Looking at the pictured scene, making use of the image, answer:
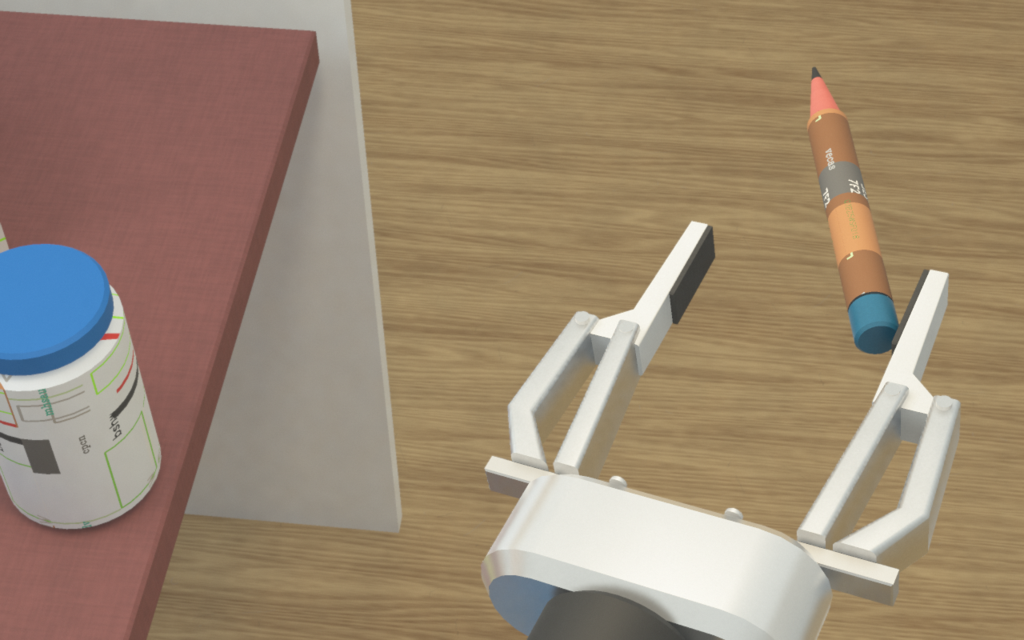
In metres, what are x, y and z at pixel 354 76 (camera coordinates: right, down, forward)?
(-0.114, -0.176, 1.214)

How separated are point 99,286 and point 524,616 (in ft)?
1.26

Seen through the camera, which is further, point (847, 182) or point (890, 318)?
point (847, 182)

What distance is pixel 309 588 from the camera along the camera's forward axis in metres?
1.58

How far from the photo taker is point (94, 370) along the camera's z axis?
2.535ft

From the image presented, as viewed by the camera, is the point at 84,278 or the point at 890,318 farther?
the point at 84,278

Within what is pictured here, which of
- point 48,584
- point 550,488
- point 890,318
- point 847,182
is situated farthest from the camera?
point 48,584

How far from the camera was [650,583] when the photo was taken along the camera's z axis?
43.3 cm

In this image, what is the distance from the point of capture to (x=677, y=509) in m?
0.45

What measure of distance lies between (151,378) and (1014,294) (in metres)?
1.18

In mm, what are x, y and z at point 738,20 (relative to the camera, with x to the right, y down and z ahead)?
(291, -385, 2155)

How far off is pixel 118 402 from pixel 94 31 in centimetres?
40.6

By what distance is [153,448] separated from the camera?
852mm

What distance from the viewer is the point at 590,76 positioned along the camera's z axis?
2082mm

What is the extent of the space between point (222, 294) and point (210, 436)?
60.9 cm

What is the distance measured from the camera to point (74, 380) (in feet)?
2.52

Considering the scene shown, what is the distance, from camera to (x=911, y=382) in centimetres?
48.6
